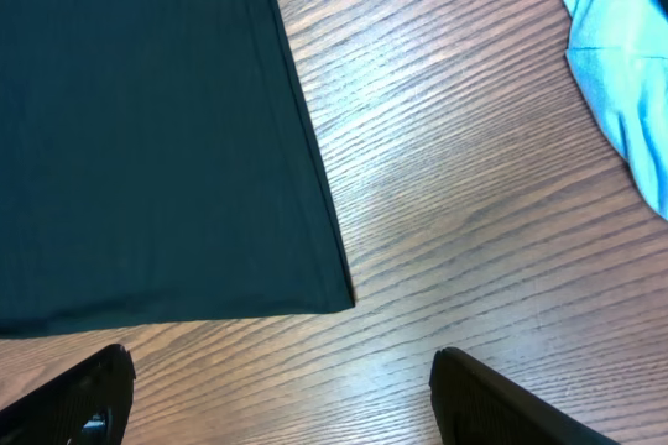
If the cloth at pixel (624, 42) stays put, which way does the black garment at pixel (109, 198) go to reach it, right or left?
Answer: Right.
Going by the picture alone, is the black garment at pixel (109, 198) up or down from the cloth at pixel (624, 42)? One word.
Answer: Down.
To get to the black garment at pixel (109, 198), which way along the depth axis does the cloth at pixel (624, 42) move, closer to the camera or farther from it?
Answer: Farther.
